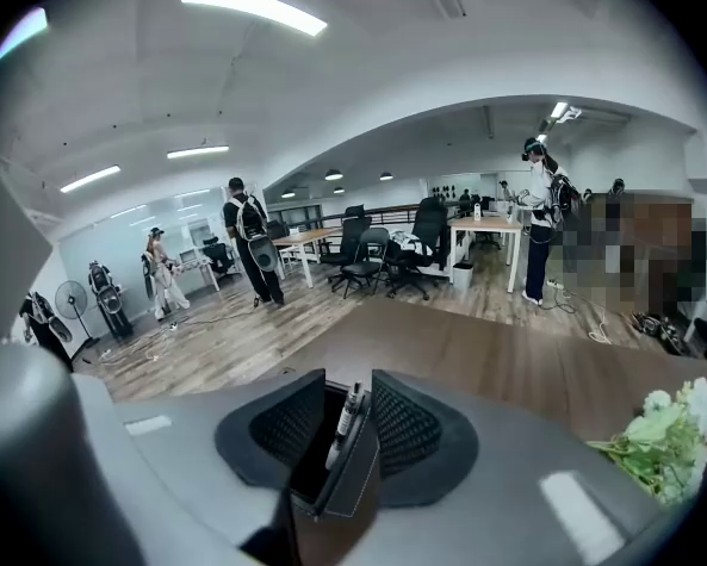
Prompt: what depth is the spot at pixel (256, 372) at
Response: Maybe 1.2 m.

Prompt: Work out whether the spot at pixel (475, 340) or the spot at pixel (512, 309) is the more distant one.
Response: The spot at pixel (512, 309), I'd say.

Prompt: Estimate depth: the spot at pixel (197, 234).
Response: The depth is 3.6 m.

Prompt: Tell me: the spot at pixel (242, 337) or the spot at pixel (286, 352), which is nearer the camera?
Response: The spot at pixel (286, 352) is closer to the camera.

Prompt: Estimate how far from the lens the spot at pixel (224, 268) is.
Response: That's 3.7 m.

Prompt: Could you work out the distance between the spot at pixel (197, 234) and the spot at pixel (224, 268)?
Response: They're about 1.3 m apart.

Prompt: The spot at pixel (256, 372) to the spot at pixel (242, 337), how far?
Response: I get 0.6 m.

